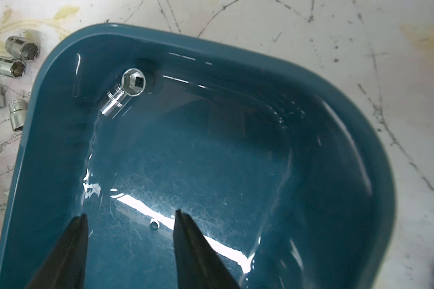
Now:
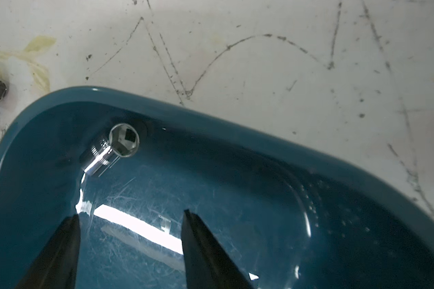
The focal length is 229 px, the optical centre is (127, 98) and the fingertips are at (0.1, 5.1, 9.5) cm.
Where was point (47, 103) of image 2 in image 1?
[73, 38]
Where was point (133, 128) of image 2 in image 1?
[141, 75]
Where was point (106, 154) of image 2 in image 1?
[120, 97]
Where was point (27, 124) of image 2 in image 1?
[56, 59]
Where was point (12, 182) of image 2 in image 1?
[44, 117]
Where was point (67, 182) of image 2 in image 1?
[87, 125]
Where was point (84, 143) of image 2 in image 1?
[101, 92]
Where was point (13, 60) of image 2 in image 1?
[44, 27]
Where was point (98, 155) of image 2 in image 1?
[113, 98]
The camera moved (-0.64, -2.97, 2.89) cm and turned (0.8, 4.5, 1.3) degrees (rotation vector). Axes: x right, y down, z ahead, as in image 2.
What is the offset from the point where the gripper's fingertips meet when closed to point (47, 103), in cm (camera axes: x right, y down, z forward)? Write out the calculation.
Match in image 1: (73, 38)
Lens distortion: small, but non-square pixels can throw off triangulation
Depth ≈ 9.3 cm
Right of the camera = (x − centre x) × depth / focal length = (47 − 127) × 9.3 / 229 = -3.2 cm
Down from the camera = (y − centre y) × depth / focal length = (103 − 98) × 9.3 / 229 = 0.2 cm
Offset = (right, down, depth) − fingertips = (-3.2, 0.2, 9.3) − (0.1, 5.1, 9.5) = (-3.3, -4.9, -0.2) cm
Between the fingers? no
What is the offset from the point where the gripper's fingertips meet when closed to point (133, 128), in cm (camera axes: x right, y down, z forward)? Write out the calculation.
Match in image 1: (141, 75)
Lens distortion: small
With the camera's turn undone = (141, 75) rotated by (-0.8, -4.5, -1.3) degrees = (123, 78)
Parallax in y = 78 − 128 = -50 px
Pixels from centre = 78 − 98 = -20 px
Depth = (focal length × move down − pixels from centre × move ahead) / parallax = (229 × (-2.97) − (-20) × 2.89) / (-50) = (-680.13 − (-57.8)) / (-50) = -622.33 / (-50) = 12.4 cm
Right of the camera = (x − centre x) × depth / focal length = (133 − 127) × 12.4 / 229 = 0.3 cm
Down from the camera = (y − centre y) × depth / focal length = (128 − 98) × 12.4 / 229 = 1.6 cm
Offset = (right, down, depth) − fingertips = (0.3, 1.6, 12.4) − (0.1, 5.1, 9.5) = (0.2, -3.5, 2.9) cm
Between the fingers? no
